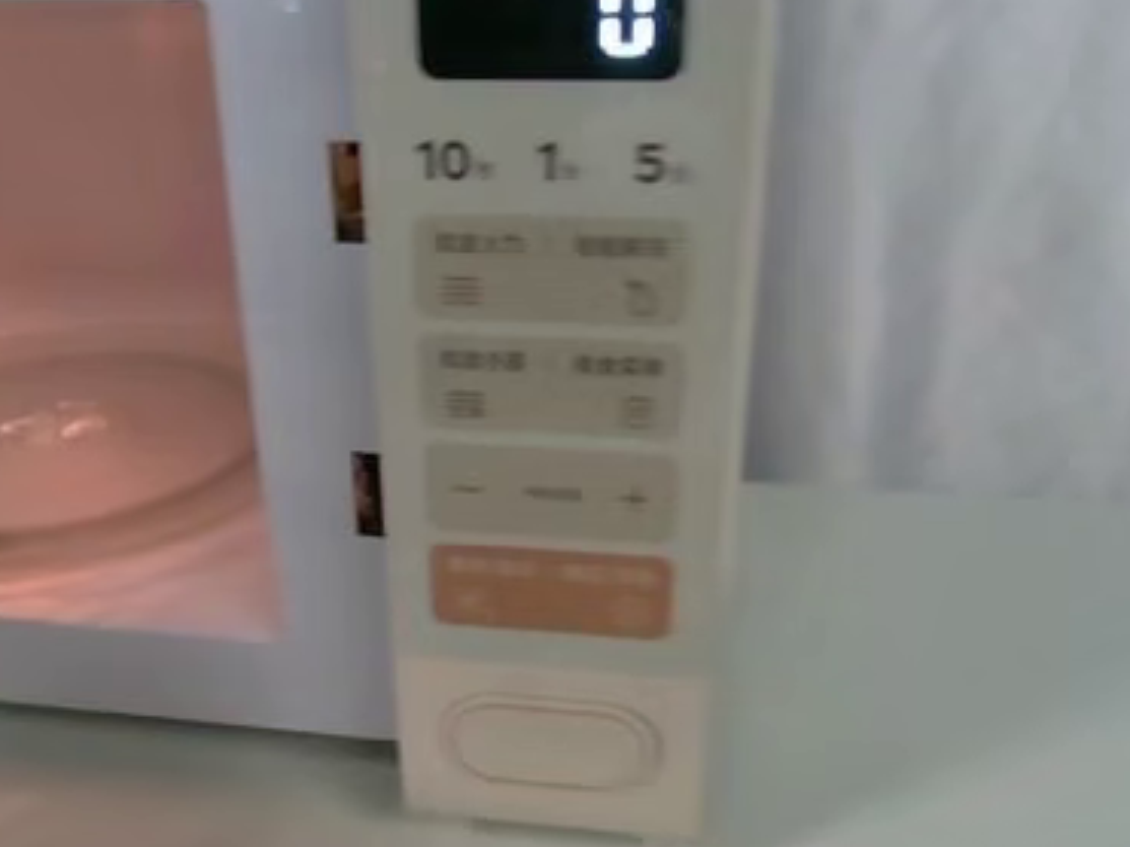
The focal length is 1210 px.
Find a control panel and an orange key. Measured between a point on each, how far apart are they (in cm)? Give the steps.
Control panel: at (549, 741), depth ~ 30.9 cm
Orange key: at (549, 592), depth ~ 28.9 cm
Difference across the image ~ 4.0 cm
Depth difference = 30.9 - 28.9 = 2.0 cm
Straight-line distance = sqrt(difference across the image**2 + depth difference**2) = sqrt(4.0**2 + 2.0**2) = 4.5 cm
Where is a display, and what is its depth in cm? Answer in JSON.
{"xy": [595, 16], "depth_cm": 23.0}
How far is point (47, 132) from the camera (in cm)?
55.0
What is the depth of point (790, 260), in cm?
57.5
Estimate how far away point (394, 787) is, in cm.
35.6
